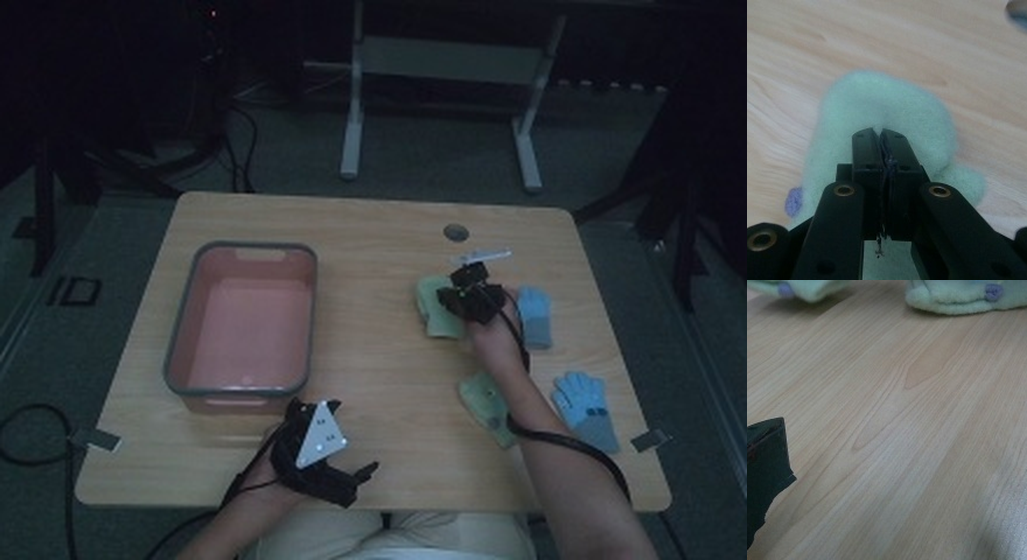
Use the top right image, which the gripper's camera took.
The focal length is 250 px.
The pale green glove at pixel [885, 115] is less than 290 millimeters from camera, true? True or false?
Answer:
true
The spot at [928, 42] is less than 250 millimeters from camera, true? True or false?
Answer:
true
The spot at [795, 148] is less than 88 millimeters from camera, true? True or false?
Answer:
false
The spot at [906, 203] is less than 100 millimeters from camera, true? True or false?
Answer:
true
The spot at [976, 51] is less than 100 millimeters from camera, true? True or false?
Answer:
false
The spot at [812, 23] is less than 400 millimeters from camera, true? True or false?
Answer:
true
